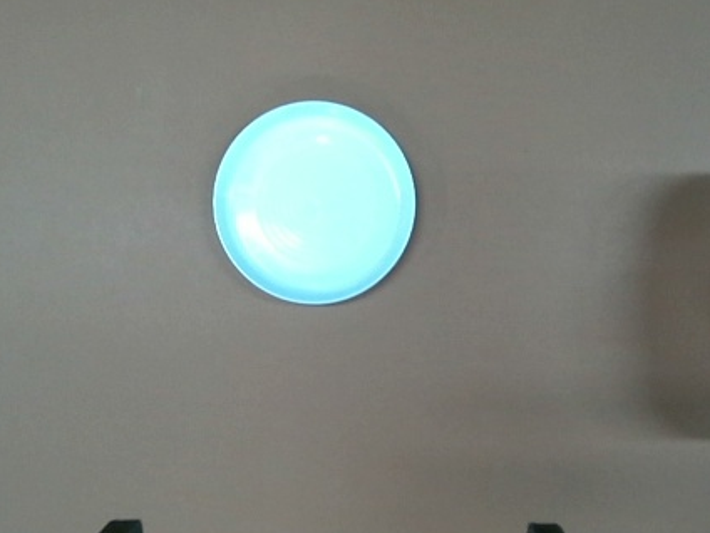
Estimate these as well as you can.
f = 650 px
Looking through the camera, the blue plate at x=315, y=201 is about 0.61 meters away.
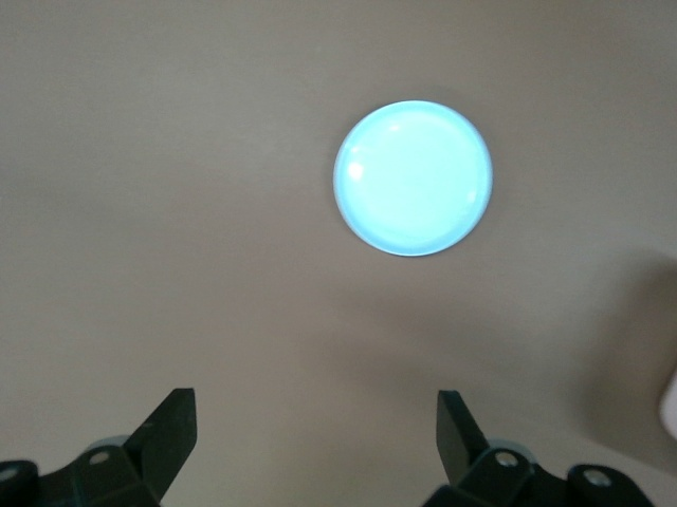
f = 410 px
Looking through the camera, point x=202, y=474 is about 0.57 meters away.
